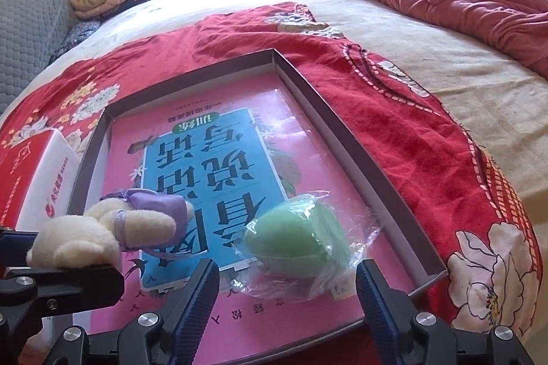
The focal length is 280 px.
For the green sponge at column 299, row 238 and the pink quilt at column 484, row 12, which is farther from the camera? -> pink quilt
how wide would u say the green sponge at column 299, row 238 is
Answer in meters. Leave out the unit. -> 0.045
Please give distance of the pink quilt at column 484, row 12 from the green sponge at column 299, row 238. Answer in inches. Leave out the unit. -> 21.6
